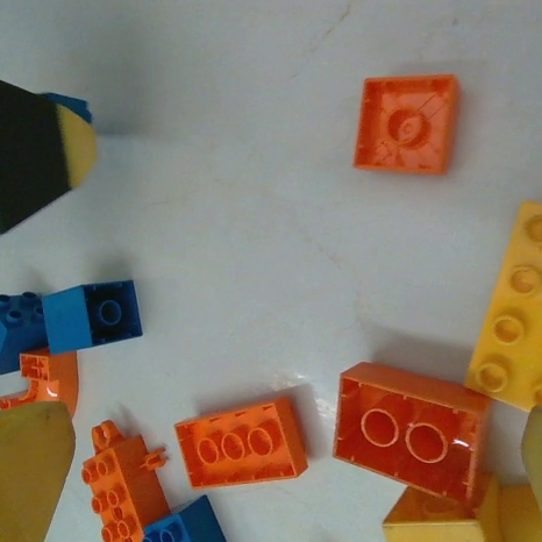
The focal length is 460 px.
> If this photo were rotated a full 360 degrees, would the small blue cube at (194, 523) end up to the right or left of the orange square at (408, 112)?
left
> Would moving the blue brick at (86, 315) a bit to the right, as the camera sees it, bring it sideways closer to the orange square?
yes
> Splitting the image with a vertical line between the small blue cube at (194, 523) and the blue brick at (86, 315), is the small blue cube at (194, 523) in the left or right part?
right
